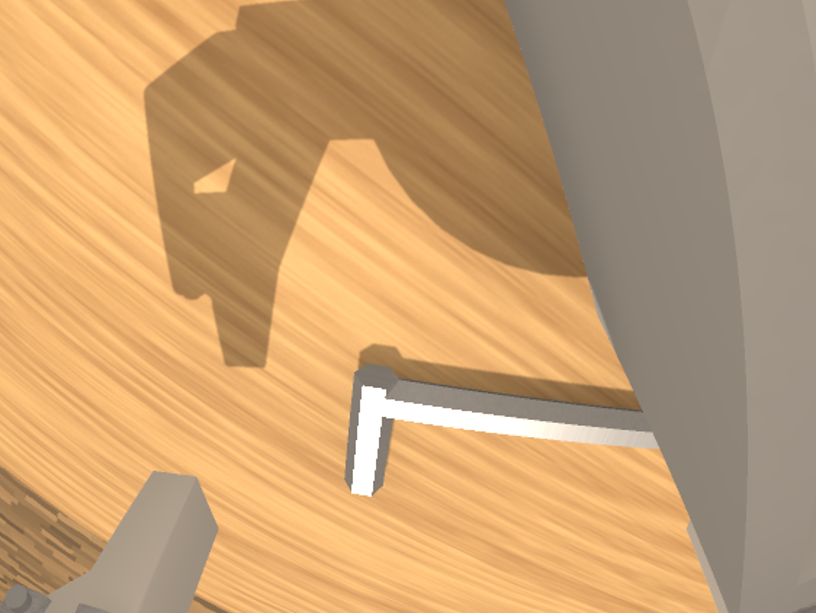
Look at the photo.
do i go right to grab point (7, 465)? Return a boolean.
False
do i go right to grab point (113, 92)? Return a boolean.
False
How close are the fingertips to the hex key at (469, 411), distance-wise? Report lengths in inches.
1.0 inches.
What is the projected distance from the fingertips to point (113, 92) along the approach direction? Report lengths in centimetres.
3.3 centimetres.
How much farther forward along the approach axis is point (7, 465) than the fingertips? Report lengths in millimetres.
31 millimetres.
